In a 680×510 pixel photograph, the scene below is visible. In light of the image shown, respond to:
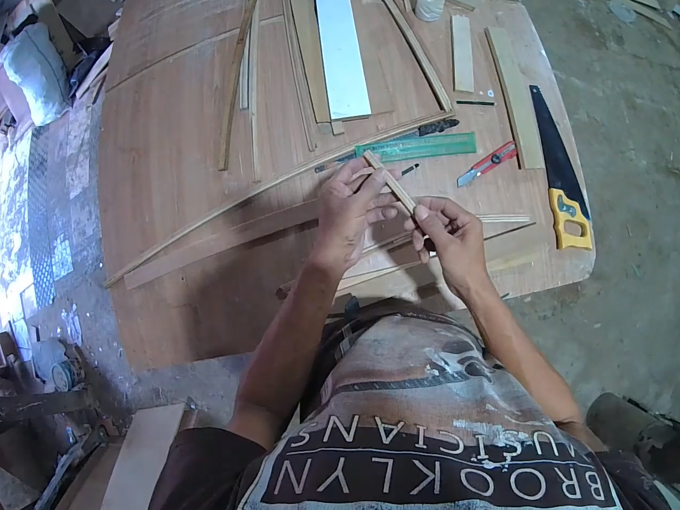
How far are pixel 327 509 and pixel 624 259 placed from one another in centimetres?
197.5

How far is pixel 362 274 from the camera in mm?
670

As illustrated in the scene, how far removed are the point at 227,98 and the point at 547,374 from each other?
0.82 meters

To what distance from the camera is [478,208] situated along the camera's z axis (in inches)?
25.73

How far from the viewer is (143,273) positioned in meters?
0.71

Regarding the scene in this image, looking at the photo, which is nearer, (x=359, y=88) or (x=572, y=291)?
(x=359, y=88)

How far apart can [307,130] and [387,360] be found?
527 millimetres

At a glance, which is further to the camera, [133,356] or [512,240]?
[133,356]

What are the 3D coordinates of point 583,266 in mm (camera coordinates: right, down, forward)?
(565, 13, 631)

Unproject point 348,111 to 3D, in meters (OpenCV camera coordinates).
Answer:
(0.008, -0.297, 0.643)

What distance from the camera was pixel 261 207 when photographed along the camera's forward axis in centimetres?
69.2

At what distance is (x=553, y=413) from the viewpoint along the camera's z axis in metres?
0.32

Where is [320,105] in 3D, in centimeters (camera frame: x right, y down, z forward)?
(-5.1, -31.8, 66.1)

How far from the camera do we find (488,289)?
14.43 inches

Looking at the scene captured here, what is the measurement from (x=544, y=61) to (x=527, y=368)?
76.3cm

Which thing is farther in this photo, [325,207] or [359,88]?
[359,88]

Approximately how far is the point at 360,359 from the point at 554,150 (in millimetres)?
655

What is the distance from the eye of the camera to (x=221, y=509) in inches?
6.43

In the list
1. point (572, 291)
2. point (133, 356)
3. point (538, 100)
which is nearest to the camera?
point (538, 100)

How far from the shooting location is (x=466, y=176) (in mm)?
651

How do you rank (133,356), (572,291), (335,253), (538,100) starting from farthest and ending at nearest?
1. (572,291)
2. (133,356)
3. (538,100)
4. (335,253)

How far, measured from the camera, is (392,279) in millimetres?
640

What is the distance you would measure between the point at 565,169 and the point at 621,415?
1500 mm
